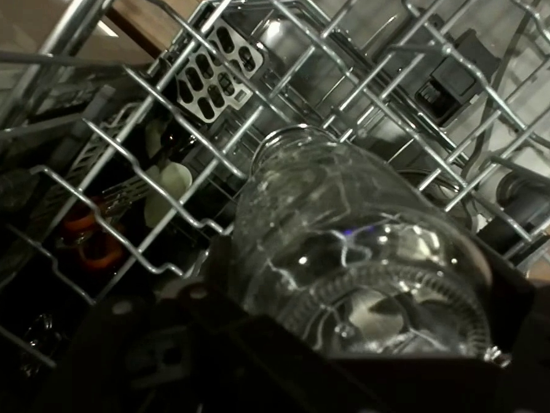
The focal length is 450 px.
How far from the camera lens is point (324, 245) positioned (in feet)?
0.416

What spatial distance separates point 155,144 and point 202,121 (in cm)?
8.1

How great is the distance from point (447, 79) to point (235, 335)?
639 millimetres

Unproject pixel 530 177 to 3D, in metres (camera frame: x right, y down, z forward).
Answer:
(0.156, -0.018, 0.282)

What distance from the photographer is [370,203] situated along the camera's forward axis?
0.449 ft

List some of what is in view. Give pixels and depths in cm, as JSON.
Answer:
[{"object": "jar", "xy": [339, 230], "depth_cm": 12.8}]

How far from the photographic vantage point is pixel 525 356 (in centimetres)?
9.0

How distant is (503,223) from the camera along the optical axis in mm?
265

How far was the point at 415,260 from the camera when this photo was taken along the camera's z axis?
124 mm

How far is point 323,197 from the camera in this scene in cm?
14.5

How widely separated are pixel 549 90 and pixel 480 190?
7.1 centimetres

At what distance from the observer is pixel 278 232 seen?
138mm

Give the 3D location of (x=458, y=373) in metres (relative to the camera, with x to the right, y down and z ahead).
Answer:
(0.037, 0.034, 0.093)

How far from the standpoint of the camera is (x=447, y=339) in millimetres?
127

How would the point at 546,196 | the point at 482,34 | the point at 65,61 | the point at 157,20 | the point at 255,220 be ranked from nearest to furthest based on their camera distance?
the point at 255,220 → the point at 65,61 → the point at 546,196 → the point at 482,34 → the point at 157,20

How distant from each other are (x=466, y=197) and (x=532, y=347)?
21.0 centimetres

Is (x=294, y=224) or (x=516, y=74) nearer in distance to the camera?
(x=294, y=224)

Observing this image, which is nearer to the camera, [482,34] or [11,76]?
[11,76]
